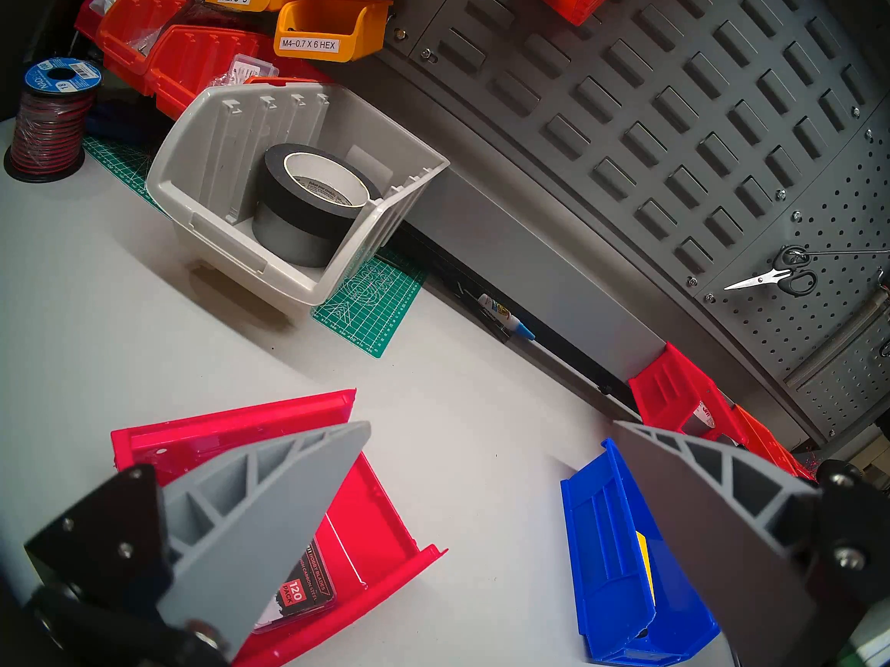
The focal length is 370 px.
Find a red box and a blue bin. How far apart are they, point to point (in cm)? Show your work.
Red box: at (370, 553), depth ≈ 21.8 cm
Blue bin: at (629, 629), depth ≈ 24.2 cm
Difference in the image plane ≈ 19.7 cm
Depth difference = 24.2 - 21.8 = 2.4 cm
Total distance = √(difference in the image plane² + depth difference²) = √(19.7² + 2.4²) = 19.8 cm
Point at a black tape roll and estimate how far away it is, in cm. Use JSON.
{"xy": [312, 212], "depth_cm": 28.2}
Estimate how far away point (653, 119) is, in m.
0.385
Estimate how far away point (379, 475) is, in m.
0.273
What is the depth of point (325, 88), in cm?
33.6
